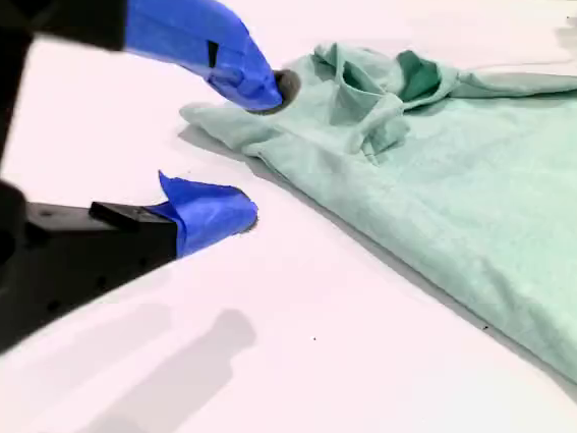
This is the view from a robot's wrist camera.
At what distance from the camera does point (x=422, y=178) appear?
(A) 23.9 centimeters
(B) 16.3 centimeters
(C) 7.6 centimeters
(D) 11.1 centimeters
A
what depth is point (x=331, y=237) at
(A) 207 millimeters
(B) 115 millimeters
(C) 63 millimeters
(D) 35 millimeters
A
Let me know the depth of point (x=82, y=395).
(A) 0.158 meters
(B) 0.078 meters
A
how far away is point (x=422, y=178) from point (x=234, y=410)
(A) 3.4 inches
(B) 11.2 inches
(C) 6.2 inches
C
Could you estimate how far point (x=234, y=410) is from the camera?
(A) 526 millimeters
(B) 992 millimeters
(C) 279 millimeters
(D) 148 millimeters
D
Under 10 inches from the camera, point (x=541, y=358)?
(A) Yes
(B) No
A
